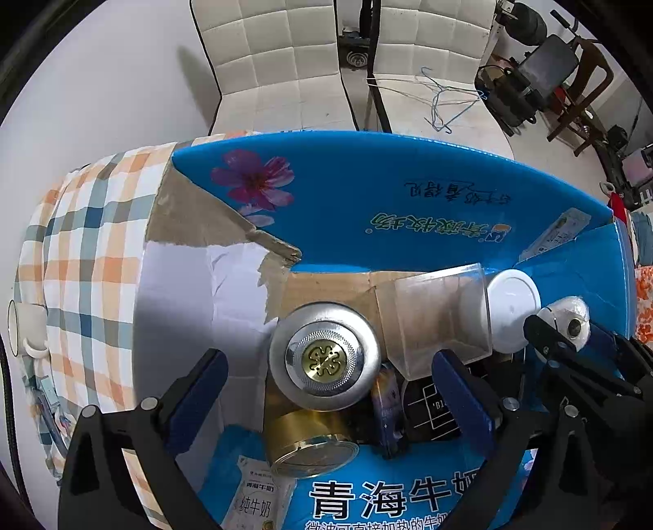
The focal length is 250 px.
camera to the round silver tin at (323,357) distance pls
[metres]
Around 0.141 m
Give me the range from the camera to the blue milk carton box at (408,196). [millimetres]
Around 134 mm
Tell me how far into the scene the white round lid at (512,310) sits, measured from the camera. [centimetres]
Around 15.5 cm
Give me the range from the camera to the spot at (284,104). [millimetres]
Around 610 mm
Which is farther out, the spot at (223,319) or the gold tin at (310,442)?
The spot at (223,319)
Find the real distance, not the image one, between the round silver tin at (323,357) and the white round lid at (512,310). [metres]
Around 0.149 m
